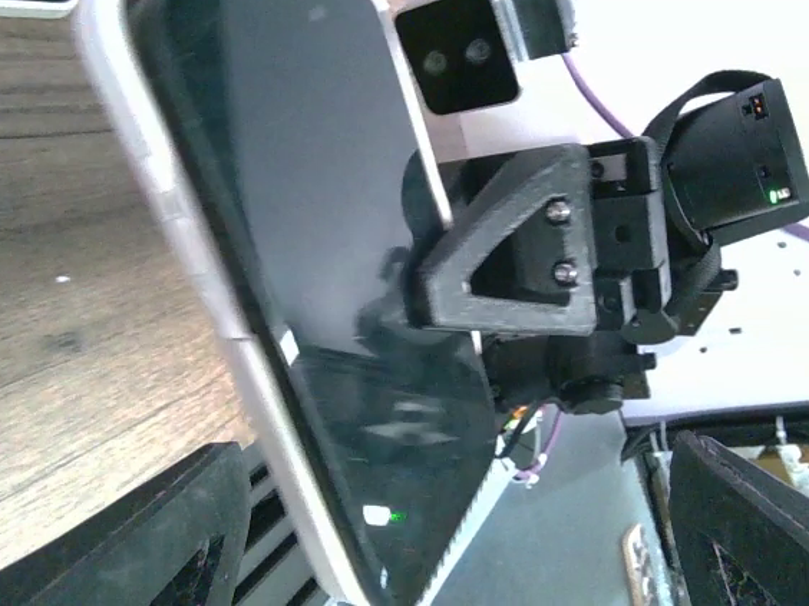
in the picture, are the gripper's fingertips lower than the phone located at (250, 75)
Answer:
Yes.
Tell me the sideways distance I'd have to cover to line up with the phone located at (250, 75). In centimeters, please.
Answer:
About 4.0 centimeters to the left, I think.
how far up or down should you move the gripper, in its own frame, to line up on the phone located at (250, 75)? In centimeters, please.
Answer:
Move 6.0 centimeters up.
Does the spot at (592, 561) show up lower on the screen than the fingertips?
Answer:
Yes.
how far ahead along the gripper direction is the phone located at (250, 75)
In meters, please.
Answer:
I'd say 0.043 meters.
